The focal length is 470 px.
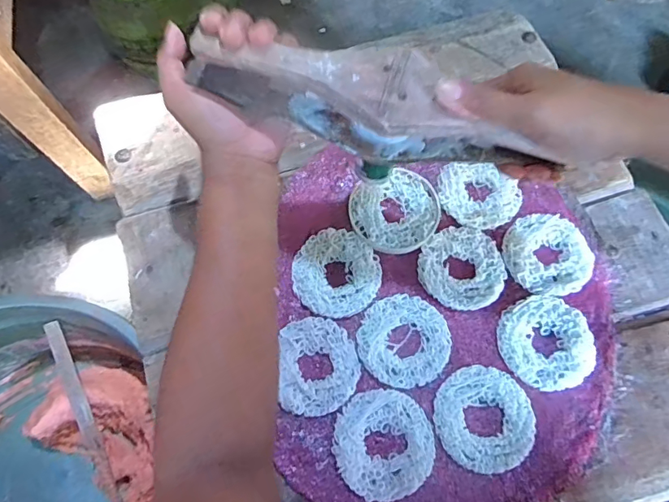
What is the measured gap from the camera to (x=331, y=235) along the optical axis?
1.473 feet

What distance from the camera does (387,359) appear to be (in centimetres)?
40.8

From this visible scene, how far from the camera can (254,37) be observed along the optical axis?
30.6cm

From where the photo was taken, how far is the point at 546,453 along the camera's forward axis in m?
0.38

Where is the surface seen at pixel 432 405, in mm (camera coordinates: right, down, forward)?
(82, 129, 397)

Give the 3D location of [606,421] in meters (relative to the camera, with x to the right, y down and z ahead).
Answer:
(0.226, 0.141, 0.392)

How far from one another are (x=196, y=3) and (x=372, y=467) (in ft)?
2.58

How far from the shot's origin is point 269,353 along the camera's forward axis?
1.130 ft

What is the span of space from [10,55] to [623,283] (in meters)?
0.73

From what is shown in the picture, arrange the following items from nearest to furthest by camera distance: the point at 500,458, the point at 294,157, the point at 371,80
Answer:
the point at 371,80, the point at 500,458, the point at 294,157

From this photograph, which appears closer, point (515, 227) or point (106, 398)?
point (515, 227)

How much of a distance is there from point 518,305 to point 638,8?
955 mm

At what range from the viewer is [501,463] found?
0.38 m

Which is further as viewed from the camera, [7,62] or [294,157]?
[7,62]

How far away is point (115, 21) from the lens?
816 mm

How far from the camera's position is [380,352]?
16.15 inches

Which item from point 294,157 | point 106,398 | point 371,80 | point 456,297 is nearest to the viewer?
point 371,80

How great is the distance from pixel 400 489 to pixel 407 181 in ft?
0.90

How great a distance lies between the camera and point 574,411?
1.290 feet

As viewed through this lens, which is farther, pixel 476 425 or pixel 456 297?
pixel 456 297

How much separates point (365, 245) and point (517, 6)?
0.84 meters

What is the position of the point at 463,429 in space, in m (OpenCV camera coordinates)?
(0.106, 0.145, 0.387)
